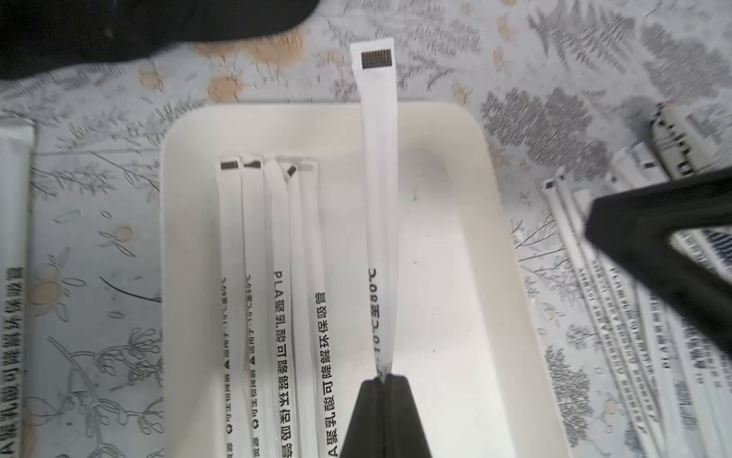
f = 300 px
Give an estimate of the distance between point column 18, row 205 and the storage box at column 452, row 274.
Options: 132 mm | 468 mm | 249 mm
249 mm
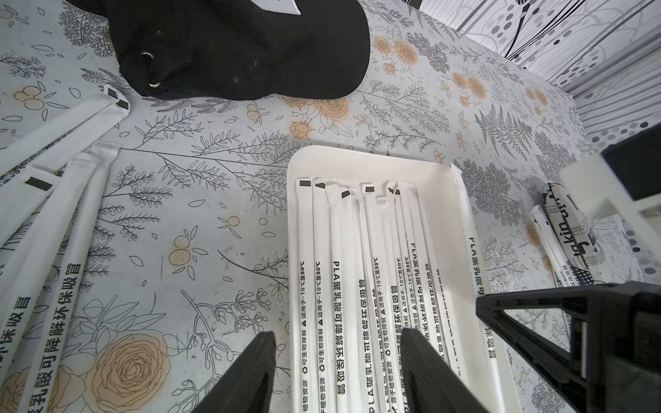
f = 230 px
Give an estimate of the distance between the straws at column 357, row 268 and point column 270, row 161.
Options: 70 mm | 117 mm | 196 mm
117 mm
